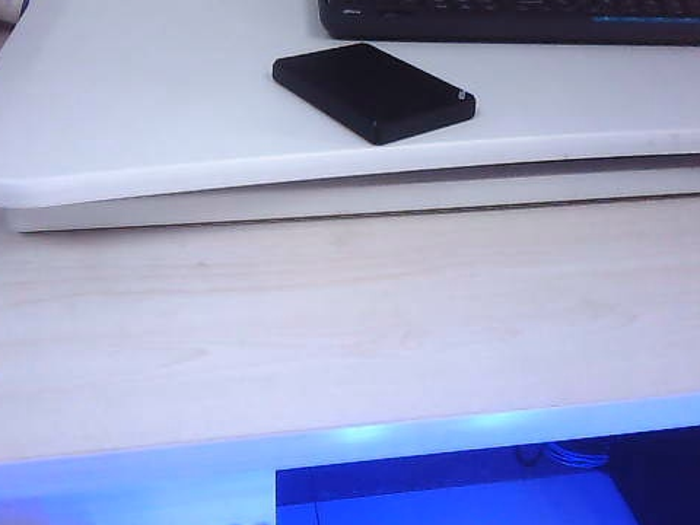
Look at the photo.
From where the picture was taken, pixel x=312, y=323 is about 34.7 centimeters away.
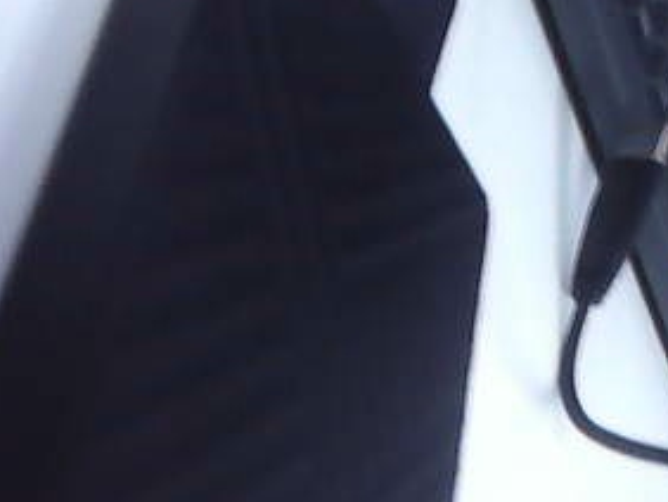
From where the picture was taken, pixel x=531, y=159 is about 25.8 centimeters away.
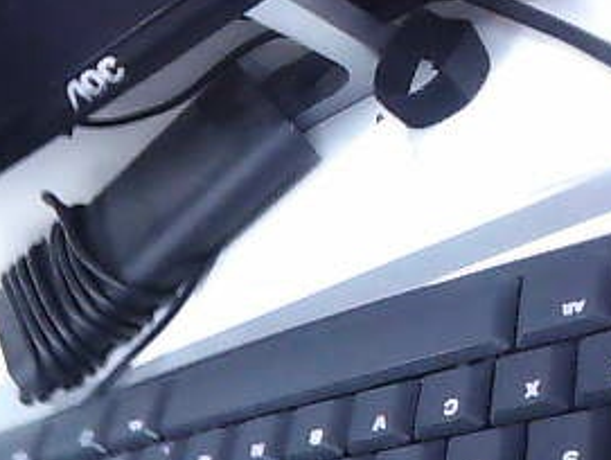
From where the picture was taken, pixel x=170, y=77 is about 42.3 centimeters away.
